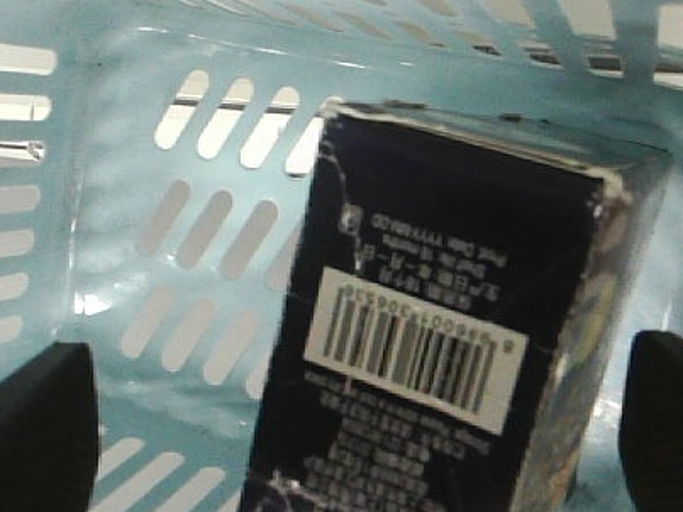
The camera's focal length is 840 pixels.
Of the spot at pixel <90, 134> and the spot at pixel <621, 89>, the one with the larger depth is the spot at pixel <90, 134>.
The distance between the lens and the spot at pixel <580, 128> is 25.4cm.
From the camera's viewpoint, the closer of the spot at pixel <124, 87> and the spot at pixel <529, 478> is the spot at pixel <529, 478>.
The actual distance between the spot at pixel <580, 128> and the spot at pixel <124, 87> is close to 16.9cm.
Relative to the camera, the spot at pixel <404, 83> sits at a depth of 27.9cm.
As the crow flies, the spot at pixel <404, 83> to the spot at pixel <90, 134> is 12.5cm.
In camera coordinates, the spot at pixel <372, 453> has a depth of 13.1cm.
